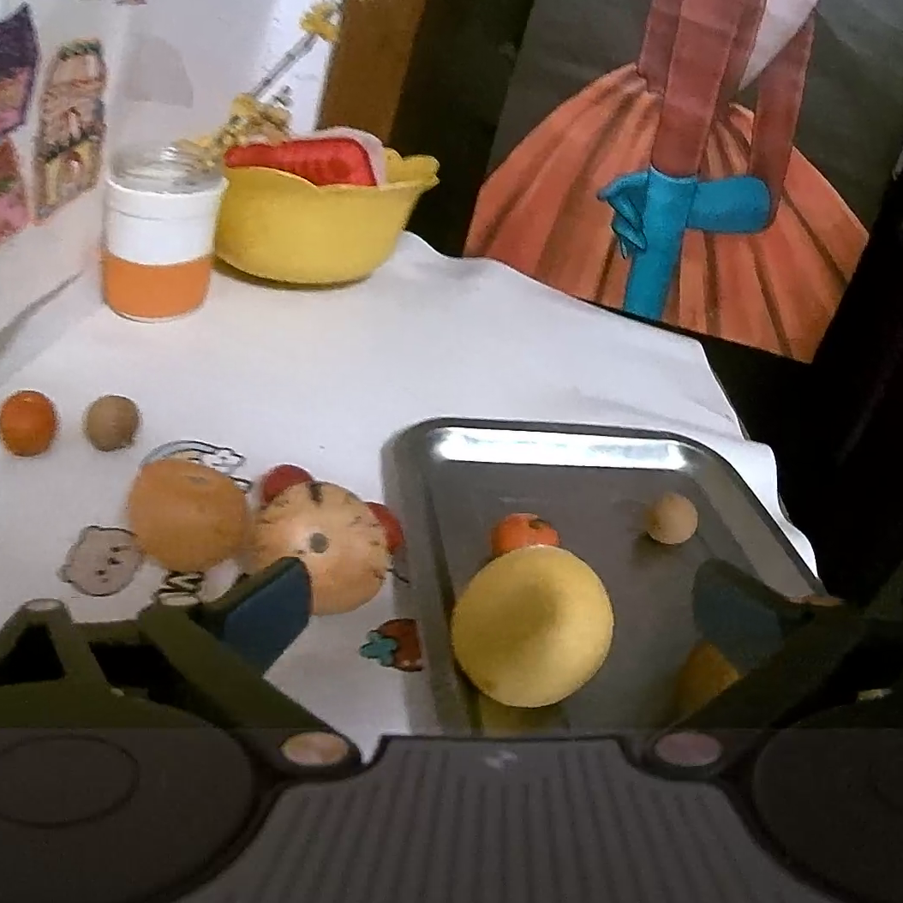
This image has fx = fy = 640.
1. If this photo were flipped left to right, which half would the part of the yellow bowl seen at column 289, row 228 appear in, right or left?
right
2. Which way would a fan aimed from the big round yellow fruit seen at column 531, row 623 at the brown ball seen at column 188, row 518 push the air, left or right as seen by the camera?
left
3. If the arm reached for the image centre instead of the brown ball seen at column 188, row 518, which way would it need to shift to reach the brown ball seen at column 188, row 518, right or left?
left
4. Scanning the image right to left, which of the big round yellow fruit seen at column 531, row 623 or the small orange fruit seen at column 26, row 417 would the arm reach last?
the small orange fruit
